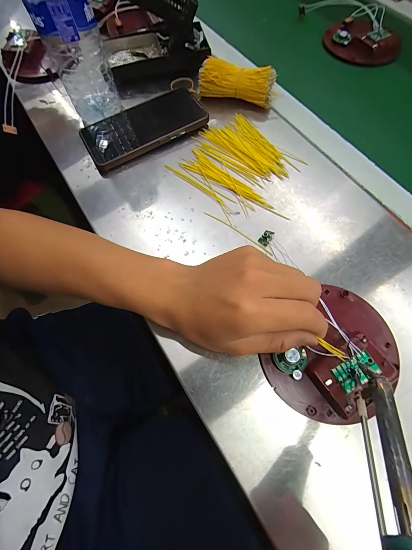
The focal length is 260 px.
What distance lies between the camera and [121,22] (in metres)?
0.443

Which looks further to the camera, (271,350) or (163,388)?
(163,388)

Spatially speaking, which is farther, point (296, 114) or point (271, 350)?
point (296, 114)

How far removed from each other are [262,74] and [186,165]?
16.0 cm

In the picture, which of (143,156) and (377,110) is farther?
(377,110)

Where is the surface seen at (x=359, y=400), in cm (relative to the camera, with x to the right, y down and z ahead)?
(11.2, 9.1, 19.1)

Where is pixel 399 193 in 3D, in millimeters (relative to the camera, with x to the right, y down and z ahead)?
(226, -95, 307)

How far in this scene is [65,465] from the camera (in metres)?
0.284

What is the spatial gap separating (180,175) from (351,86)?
1.732 feet

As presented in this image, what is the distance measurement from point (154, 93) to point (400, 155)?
0.677 m

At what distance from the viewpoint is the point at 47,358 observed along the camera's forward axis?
0.345 metres

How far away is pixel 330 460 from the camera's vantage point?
342mm

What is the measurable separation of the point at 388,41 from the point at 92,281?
54.8 centimetres

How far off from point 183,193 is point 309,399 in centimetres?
25.8

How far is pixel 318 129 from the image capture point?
0.349m

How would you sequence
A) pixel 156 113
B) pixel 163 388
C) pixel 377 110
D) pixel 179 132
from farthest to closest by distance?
pixel 377 110 → pixel 156 113 → pixel 163 388 → pixel 179 132

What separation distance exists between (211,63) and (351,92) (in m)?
0.432

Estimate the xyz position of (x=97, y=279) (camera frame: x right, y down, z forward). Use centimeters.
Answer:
(-9.6, 0.4, 23.1)

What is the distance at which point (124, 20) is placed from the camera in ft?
1.458

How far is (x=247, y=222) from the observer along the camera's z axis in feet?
0.993

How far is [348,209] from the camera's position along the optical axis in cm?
30.5

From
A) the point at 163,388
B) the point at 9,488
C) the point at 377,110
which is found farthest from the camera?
the point at 377,110

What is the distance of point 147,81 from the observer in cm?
39.9
